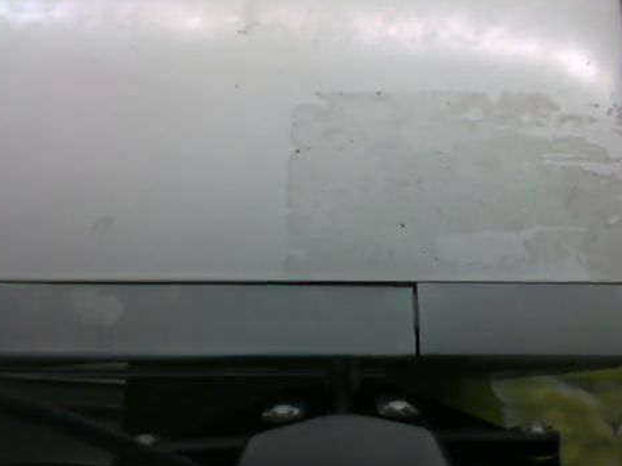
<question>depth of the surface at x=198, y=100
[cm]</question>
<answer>~21.8 cm</answer>
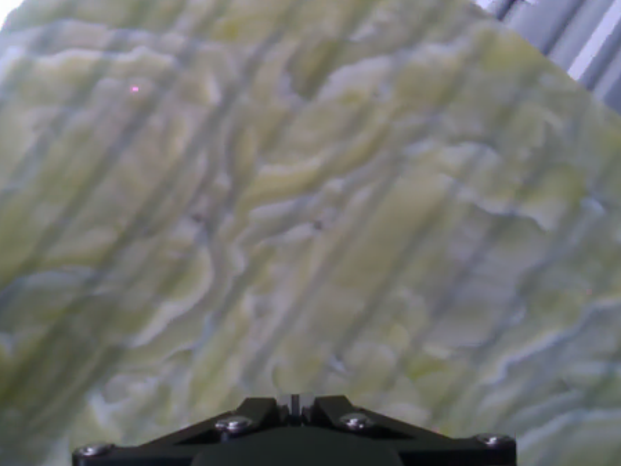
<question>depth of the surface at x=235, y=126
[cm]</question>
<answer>~42.2 cm</answer>
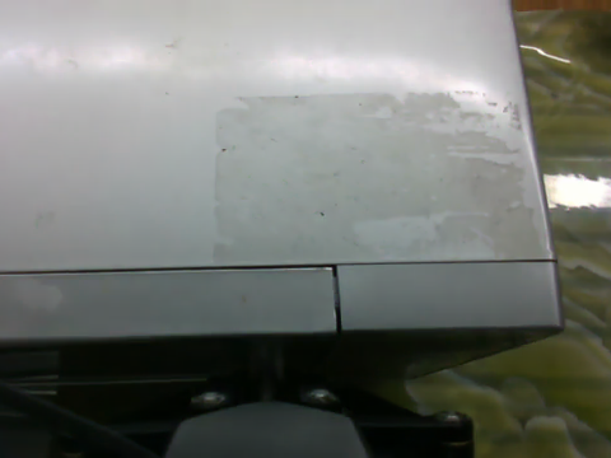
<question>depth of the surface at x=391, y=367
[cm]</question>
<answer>~32.1 cm</answer>
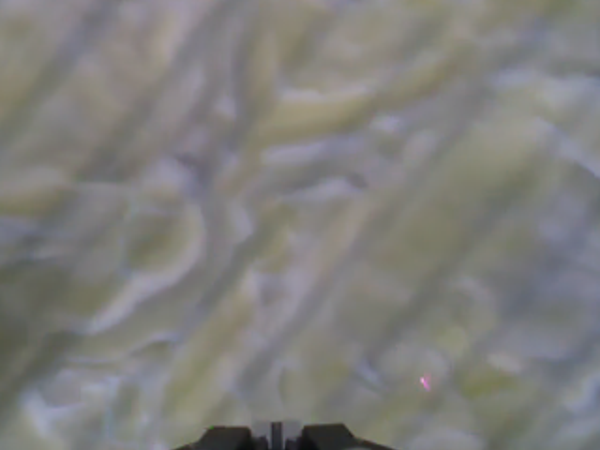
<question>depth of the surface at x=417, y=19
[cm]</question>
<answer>~39.3 cm</answer>
